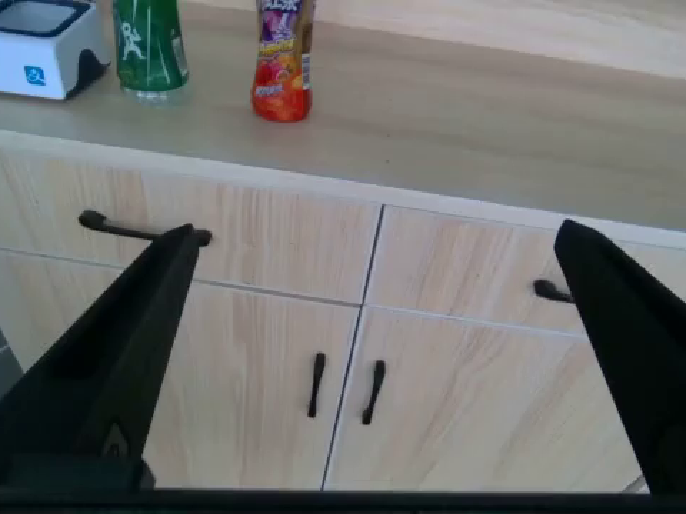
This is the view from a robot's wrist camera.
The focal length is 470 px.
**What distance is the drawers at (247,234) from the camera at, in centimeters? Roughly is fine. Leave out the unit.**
45

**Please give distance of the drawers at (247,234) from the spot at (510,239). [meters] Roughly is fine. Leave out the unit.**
0.25

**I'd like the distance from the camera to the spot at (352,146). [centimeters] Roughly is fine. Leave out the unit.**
46

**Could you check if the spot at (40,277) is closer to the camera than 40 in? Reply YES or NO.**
YES

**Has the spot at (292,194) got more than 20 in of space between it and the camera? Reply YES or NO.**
NO

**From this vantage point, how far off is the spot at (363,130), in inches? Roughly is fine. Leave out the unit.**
19

